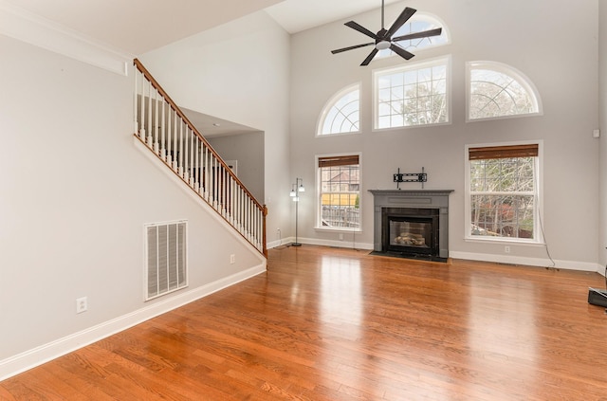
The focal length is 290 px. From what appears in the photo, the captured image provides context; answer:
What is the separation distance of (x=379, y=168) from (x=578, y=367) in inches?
186

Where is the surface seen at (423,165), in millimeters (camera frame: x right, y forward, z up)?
(2502, 6047, 732)

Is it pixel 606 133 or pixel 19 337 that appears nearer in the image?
pixel 19 337

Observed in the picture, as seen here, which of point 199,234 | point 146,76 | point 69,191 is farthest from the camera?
point 199,234

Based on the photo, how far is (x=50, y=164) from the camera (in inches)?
94.2

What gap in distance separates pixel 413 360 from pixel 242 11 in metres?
3.05

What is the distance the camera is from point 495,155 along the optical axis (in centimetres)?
544

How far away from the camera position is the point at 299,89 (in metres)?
7.43

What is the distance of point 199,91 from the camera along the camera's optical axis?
4.79m

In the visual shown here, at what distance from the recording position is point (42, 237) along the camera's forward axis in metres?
2.35

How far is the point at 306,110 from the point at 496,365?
634 centimetres

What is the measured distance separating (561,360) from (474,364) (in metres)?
0.72

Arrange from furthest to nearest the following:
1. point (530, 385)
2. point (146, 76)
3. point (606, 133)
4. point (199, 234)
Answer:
point (606, 133) > point (199, 234) > point (146, 76) > point (530, 385)

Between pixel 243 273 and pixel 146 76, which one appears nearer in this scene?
pixel 146 76

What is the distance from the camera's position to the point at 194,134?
12.7 ft

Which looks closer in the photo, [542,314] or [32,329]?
[32,329]

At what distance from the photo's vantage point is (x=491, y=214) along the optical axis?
5617 mm

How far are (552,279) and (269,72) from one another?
6575 millimetres

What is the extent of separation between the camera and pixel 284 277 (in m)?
4.61

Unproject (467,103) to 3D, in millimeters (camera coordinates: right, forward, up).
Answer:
(3198, 5668, 1891)

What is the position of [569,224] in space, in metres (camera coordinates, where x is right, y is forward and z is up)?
(4.55, 4.96, -0.41)

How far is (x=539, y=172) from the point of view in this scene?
16.9 ft

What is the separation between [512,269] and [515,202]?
1.30 metres
